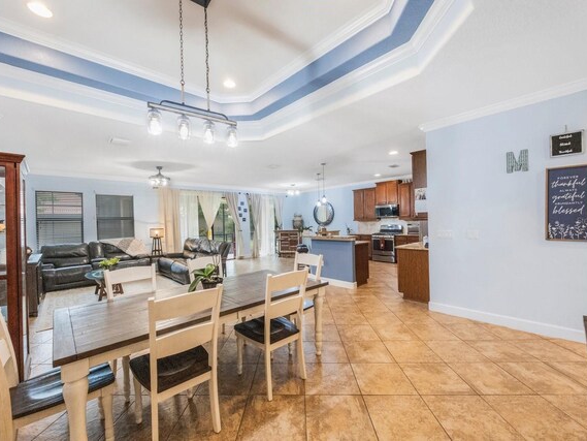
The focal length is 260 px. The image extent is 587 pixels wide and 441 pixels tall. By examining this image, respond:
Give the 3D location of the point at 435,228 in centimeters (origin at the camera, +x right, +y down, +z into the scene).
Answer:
(197, 11, 366)

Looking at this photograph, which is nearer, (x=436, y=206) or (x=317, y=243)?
(x=436, y=206)

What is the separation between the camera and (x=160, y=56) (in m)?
2.53

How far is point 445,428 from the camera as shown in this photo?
1.69 metres

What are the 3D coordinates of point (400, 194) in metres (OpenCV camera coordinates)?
(3.06, -0.74, 7.51)

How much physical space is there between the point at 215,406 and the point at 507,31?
320 cm

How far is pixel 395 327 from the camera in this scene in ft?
10.5

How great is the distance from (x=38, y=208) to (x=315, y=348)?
717 centimetres

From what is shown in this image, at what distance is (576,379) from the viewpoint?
2148mm

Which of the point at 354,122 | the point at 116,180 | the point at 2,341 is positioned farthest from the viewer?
the point at 116,180

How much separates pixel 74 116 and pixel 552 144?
17.0ft

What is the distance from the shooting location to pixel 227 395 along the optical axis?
1994mm

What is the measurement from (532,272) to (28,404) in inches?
172

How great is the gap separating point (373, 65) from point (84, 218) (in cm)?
737

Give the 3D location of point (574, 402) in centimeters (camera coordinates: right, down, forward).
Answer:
(199, 129, 190)

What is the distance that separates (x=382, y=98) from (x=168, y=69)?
7.55ft

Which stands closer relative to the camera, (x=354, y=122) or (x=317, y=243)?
(x=354, y=122)

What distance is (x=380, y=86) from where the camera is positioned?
2.52 m

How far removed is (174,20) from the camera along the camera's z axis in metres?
2.07

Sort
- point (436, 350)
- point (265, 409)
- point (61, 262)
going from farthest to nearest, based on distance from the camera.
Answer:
1. point (61, 262)
2. point (436, 350)
3. point (265, 409)

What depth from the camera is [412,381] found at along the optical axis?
216 cm

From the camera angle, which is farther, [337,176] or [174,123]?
[337,176]

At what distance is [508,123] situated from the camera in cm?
306
